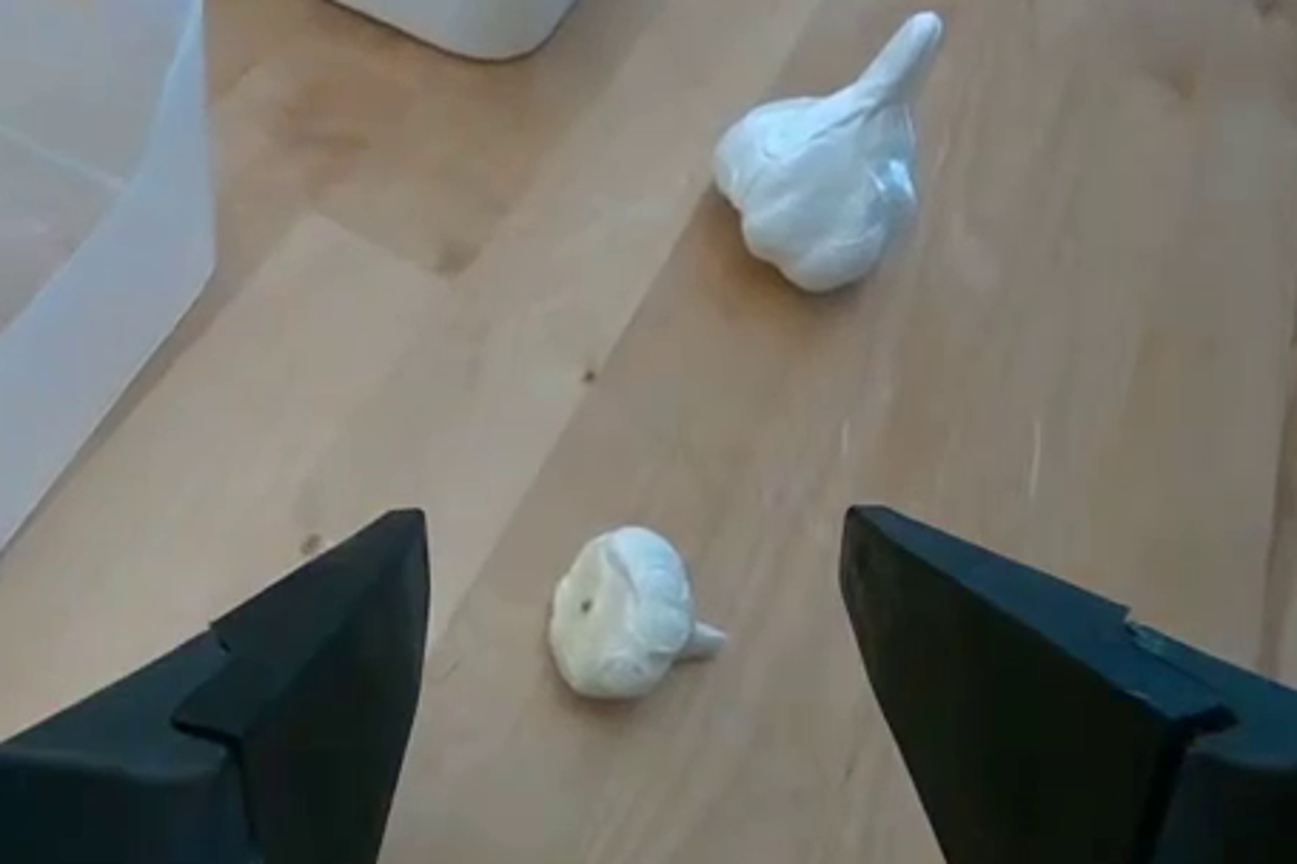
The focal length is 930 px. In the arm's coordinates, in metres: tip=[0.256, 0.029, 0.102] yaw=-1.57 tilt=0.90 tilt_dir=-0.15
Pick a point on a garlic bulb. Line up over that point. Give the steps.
Garlic bulb: pixel (631, 631)
Spot straight below the gripper: (502, 741)
Offset right in the image ≈ 0.023 m
Offset up in the image ≈ 0.017 m
Image right, in the arm's axes = (cos(yaw), sin(yaw)) = (cos(-1.57), sin(-1.57)) = (0.001, -1.000)
Image up, in the arm's axes = (-sin(yaw), cos(yaw)) = (1.000, 0.001)
Move = offset right × image right + offset up × image up = 0.023 × (0.001, -1.000) + 0.017 × (1.000, 0.001) = (0.017, -0.023) m
Goal = tip + move = (0.256, 0.029) + (0.017, -0.023) = (0.273, 0.006) m
Distance to move = √(0.017² + (-0.023)²) = 0.029 m
Lined up already (within 0.02 m)? 0.029 ≥ 0.02, so no
